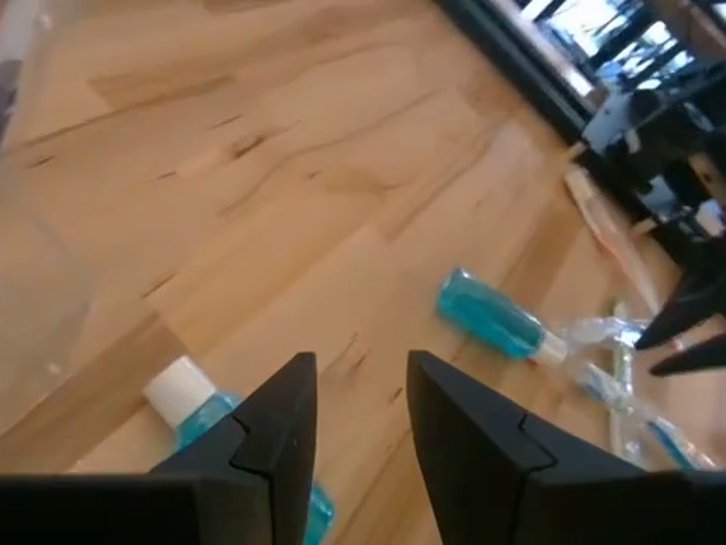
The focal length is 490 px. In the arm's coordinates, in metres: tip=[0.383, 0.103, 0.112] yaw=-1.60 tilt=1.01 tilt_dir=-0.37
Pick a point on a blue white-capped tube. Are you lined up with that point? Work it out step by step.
Blue white-capped tube: at (191, 401)
Spot straight below the gripper: (205, 468)
Gap right in the image: about -0.013 m
Gap up in the image: about 0.023 m
Image right, in the arm's axes = (cos(yaw), sin(yaw)) = (cos(-1.60), sin(-1.60)) = (-0.029, -1.000)
Image up, in the arm's axes = (-sin(yaw), cos(yaw)) = (1.000, -0.029)
Move = gap right * image right + gap up * image up = -0.013 * (-0.029, -1.000) + 0.023 * (1.000, -0.029) = (0.023, 0.012) m
Target = tip + move = (0.383, 0.103) + (0.023, 0.012) = (0.406, 0.115) m
Distance to move = sqrt(0.023^2 + 0.012^2) = 0.026 m
Lined up (within 0.02 m)? 0.026 >= 0.02, so no
